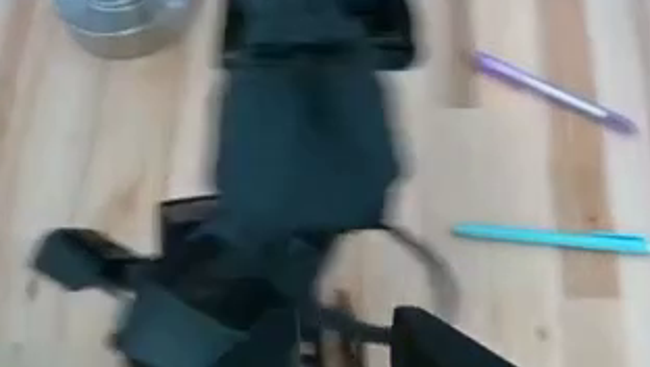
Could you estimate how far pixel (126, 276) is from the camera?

About 0.298 metres.

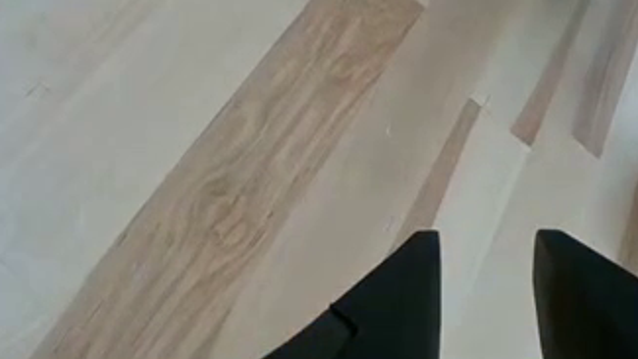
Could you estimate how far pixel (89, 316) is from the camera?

About 0.227 metres.

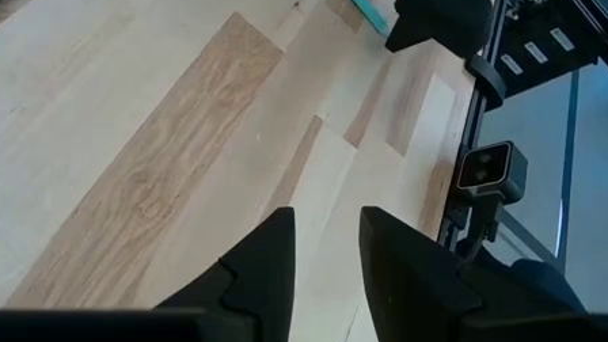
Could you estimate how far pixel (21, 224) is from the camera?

About 0.202 metres.

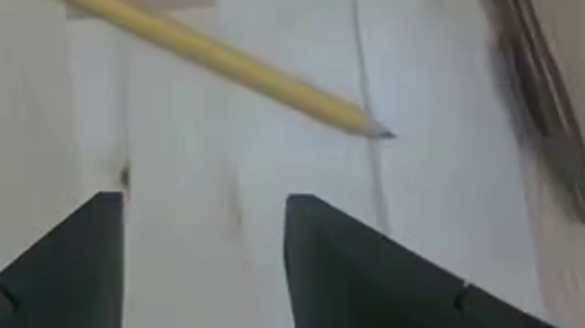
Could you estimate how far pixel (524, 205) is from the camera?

About 0.240 metres.

